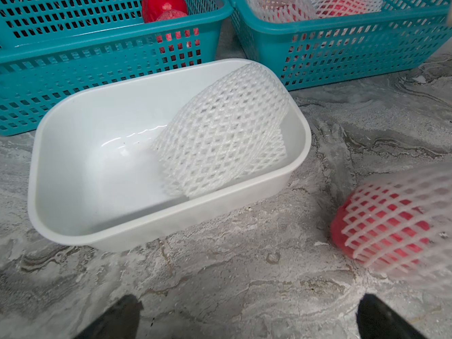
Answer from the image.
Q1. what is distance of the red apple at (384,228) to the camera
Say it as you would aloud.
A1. Sixteen centimetres

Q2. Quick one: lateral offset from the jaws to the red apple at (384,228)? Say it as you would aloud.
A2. Right by ten centimetres

